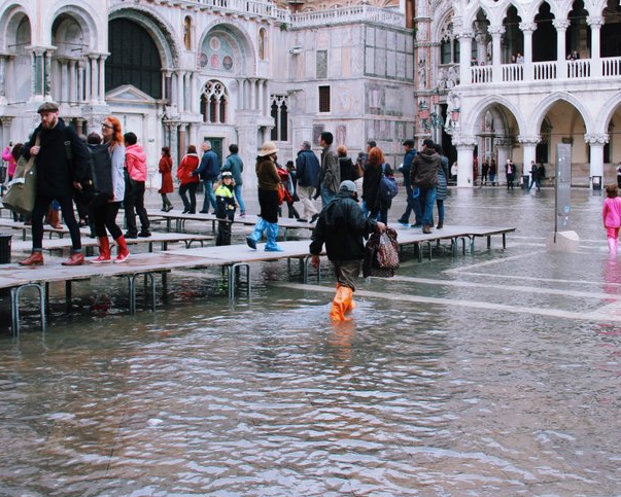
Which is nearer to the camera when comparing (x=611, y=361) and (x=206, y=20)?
(x=611, y=361)

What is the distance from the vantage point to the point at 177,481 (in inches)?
179

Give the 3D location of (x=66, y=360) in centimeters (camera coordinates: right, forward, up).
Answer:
(-190, 707, -87)

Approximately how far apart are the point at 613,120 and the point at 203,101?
1870 centimetres

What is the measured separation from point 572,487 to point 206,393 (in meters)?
2.58

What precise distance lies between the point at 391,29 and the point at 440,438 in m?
42.5

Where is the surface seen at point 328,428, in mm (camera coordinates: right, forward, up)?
(104, 5366, -1063)

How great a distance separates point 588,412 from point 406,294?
15.5 ft

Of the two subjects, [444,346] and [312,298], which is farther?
[312,298]

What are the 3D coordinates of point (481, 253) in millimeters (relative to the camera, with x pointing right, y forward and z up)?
(2763, 14583, -82)

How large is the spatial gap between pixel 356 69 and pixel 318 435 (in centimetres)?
3993

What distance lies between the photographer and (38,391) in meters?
6.16

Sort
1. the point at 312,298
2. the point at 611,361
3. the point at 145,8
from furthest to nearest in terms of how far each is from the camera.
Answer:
the point at 145,8 → the point at 312,298 → the point at 611,361

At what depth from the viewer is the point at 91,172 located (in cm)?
914

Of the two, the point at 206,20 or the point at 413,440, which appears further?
the point at 206,20

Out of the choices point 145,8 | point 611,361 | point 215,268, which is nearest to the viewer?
point 611,361

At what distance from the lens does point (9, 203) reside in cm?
883

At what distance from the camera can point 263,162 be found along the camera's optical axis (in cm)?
1114

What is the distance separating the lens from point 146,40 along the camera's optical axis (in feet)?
126

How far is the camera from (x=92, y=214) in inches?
380

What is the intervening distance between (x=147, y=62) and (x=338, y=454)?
116 feet

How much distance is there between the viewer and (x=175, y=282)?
11742 millimetres

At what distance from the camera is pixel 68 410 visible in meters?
5.72
